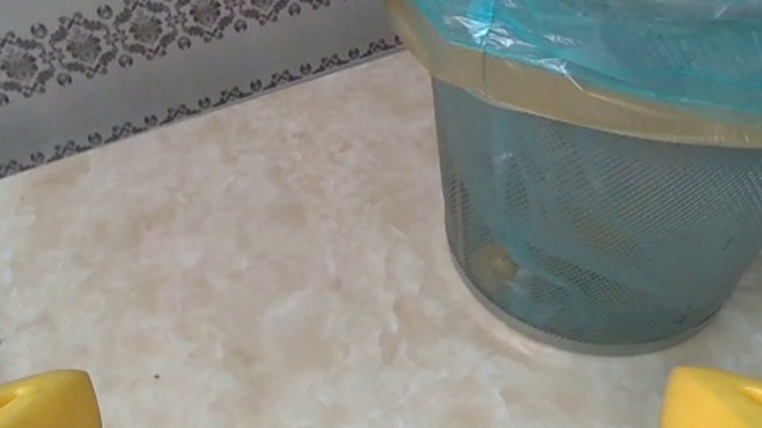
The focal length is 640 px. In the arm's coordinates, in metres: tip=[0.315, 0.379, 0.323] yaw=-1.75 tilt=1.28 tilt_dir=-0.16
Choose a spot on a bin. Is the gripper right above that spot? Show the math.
Bin: pixel (621, 186)
Where the gripper would land: below the image
Error right in the image ≈ 0.106 m
Error up in the image ≈ 0.166 m
Image right, in the arm's axes = (cos(yaw), sin(yaw)) = (cos(-1.75), sin(-1.75)) = (-0.178, -0.984)
Image up, in the arm's axes = (-sin(yaw), cos(yaw)) = (0.984, -0.178)
Move = error right × image right + error up × image up = 0.106 × (-0.178, -0.984) + 0.166 × (0.984, -0.178) = (0.144, -0.134) m
Target = tip + move = (0.315, 0.379) + (0.144, -0.134) = (0.459, 0.245) m
Length of the move = √(0.144² + (-0.134)²) = 0.197 m
Lined up (within 0.02 m)? 0.197 ≥ 0.02, so no
